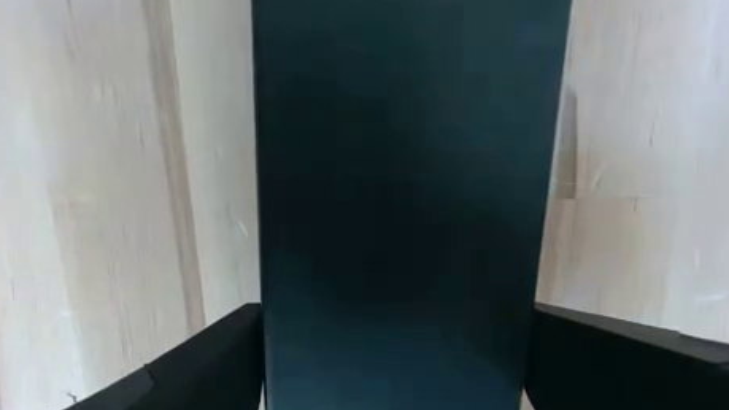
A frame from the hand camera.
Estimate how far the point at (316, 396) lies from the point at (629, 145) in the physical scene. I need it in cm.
Roughly 10.0 cm.
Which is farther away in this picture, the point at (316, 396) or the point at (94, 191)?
The point at (94, 191).
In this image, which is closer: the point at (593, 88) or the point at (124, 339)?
The point at (593, 88).
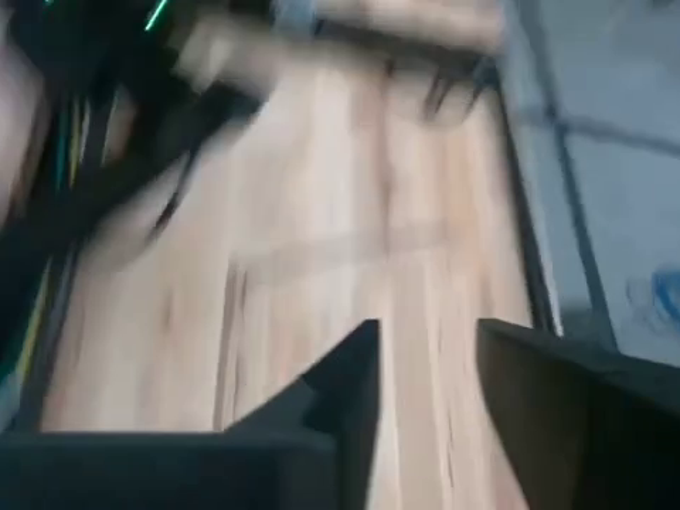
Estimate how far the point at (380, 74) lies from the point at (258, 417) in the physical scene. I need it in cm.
Roughly 65.5 cm.
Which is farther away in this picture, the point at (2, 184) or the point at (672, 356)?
The point at (672, 356).
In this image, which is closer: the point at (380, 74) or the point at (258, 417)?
The point at (258, 417).
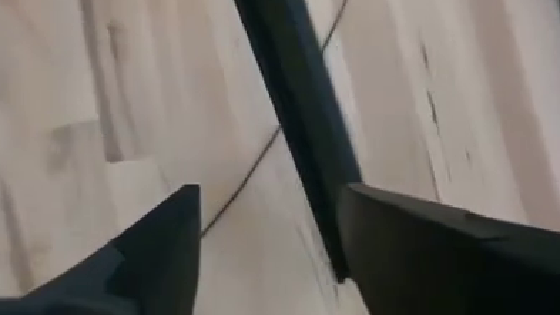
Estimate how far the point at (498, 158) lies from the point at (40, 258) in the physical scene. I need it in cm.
Roughly 32.3 cm.
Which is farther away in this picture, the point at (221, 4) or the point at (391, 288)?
The point at (221, 4).
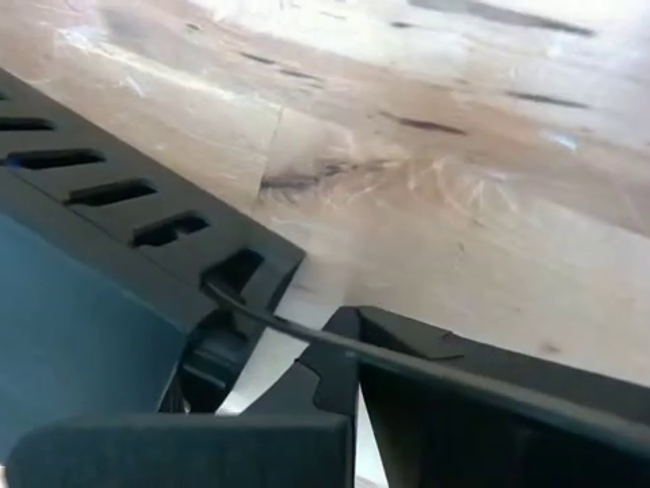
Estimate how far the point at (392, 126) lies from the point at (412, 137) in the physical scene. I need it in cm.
Roughly 0.5 cm.
